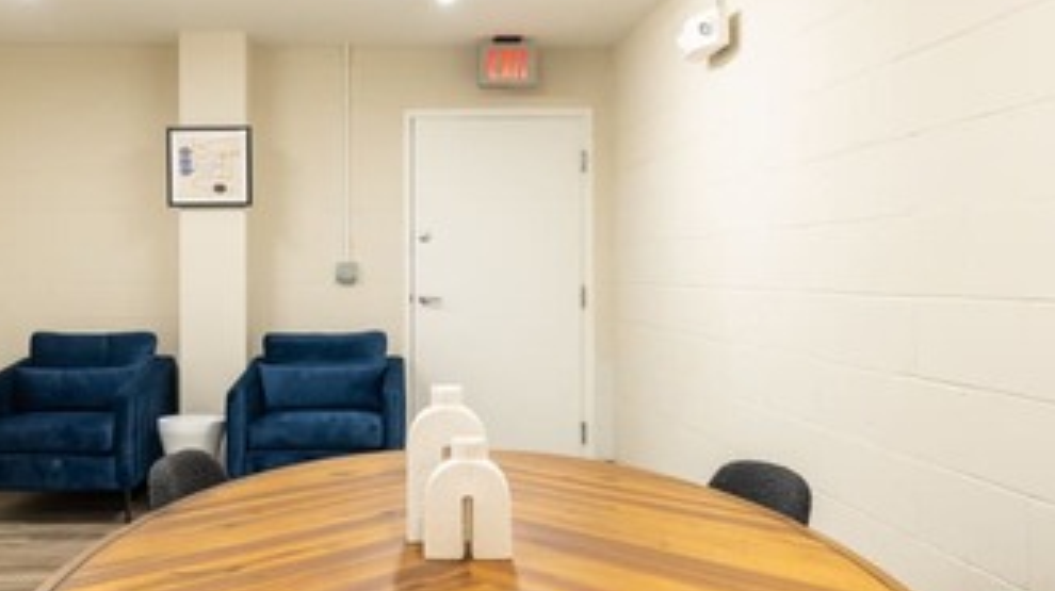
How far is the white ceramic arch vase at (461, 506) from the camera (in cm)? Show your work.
Opposite edges: (467, 436), (467, 560)
Physical span ≈ 19.5 cm
Span in pixels = 560 - 436 = 124 px
Focal length ≈ 910 px
Depth = focal length × physical span / span in pixels = 910 × 19.5 / 124 = 143.1 cm
